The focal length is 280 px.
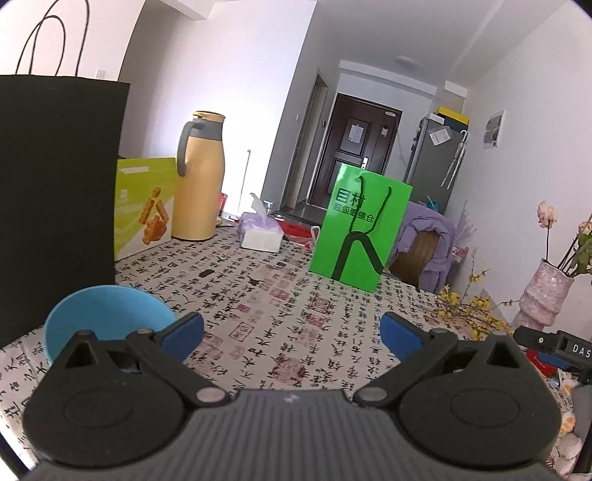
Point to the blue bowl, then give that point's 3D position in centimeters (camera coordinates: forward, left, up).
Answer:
(107, 322), at (27.5, 22.8, -9.4)

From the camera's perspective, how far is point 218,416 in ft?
0.165

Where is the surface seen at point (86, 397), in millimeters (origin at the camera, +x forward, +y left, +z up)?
(46, 50, -37)

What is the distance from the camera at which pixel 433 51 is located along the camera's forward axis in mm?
2511

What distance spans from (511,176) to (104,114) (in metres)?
2.194

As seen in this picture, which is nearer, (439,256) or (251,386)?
(251,386)

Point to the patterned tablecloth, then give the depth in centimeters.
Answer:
[281,296], 55.5 centimeters

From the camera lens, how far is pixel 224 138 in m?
2.986

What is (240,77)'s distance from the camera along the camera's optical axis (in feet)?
8.920

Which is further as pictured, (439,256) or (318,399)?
(439,256)

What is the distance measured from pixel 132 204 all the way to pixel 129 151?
384.4 centimetres

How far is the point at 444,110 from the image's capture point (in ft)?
9.049

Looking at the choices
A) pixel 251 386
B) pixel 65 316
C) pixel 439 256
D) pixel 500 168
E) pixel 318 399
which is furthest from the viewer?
pixel 500 168

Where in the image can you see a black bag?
[56, 200]

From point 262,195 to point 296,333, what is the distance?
9.169ft

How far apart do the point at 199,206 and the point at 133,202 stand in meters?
0.188

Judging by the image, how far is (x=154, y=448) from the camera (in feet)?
0.123

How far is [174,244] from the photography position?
2.075 feet

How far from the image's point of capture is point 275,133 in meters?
2.820

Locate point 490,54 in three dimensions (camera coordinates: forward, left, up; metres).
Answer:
(1.746, -2.015, 1.960)
